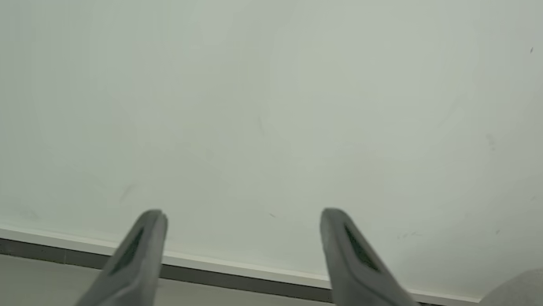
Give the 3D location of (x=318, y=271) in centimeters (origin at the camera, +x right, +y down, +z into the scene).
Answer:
(10.2, 25.6, 82.0)

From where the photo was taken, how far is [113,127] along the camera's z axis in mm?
630

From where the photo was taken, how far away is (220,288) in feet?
2.612

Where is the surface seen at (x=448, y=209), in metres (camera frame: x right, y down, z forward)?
(0.353, 0.114, 0.794)

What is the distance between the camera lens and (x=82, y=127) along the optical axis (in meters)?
0.620

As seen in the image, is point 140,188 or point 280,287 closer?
point 140,188

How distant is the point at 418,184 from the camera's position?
0.760m

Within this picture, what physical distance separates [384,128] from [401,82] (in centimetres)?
8.1

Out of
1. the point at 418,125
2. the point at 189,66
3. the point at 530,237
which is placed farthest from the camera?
the point at 530,237

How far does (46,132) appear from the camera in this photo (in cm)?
61.5

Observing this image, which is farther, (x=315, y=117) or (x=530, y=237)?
(x=530, y=237)

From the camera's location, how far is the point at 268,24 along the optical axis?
60.5 centimetres

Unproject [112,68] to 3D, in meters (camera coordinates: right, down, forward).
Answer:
(-0.247, -0.133, 0.593)

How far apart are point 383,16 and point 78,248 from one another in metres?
0.675

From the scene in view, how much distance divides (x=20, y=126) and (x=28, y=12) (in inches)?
7.23

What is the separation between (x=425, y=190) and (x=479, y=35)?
0.929 ft

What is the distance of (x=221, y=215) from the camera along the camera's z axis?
729mm

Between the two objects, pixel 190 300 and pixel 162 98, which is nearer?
pixel 162 98

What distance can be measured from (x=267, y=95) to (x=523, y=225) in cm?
62.2

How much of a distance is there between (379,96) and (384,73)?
38 mm

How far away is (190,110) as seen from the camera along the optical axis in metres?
0.639

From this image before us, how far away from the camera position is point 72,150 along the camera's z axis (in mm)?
634

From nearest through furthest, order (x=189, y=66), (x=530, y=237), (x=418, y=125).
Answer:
1. (x=189, y=66)
2. (x=418, y=125)
3. (x=530, y=237)
